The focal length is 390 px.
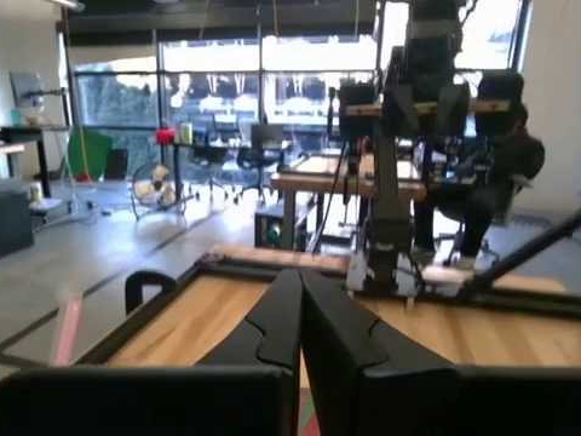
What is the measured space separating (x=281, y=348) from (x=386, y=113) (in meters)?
0.42

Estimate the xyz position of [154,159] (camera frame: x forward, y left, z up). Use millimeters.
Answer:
(4755, 1690, 726)

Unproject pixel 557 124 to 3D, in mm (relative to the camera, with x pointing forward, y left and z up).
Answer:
(3776, -2468, 870)

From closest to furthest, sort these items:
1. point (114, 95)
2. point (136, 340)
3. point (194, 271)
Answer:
1. point (136, 340)
2. point (194, 271)
3. point (114, 95)

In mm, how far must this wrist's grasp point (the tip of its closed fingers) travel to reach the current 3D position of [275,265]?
745

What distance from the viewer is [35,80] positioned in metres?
3.68

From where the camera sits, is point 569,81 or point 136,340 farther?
point 569,81

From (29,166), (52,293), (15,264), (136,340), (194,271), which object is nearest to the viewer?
(136,340)

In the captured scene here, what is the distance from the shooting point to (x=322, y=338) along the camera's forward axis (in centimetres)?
7.9

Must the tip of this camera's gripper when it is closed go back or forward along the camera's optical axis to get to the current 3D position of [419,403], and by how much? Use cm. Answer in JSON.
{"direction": "back", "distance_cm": 6.8}

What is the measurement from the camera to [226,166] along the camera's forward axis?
15.015 feet

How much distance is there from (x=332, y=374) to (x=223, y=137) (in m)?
4.61

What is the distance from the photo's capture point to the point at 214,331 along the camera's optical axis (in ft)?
2.02

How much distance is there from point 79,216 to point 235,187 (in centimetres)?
177.7

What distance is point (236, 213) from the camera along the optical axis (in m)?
4.55

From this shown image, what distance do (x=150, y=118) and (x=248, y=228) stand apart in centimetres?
192.9

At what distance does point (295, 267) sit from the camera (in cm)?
84.1

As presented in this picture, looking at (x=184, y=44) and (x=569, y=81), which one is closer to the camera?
(x=569, y=81)

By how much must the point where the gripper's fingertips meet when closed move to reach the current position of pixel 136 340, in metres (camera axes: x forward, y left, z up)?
(0.464, 0.236, -0.165)

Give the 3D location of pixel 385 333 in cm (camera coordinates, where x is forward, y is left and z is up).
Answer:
(7.0, -1.7, -2.0)

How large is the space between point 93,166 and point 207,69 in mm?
1892

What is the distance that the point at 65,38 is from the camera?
4524 millimetres

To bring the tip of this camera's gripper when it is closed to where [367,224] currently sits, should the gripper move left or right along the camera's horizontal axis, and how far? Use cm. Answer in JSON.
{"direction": "right", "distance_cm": 13.6}

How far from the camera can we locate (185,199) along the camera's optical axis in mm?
4575

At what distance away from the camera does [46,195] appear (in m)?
4.19

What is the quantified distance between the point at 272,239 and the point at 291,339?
8.785ft

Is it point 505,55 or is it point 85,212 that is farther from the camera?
point 85,212
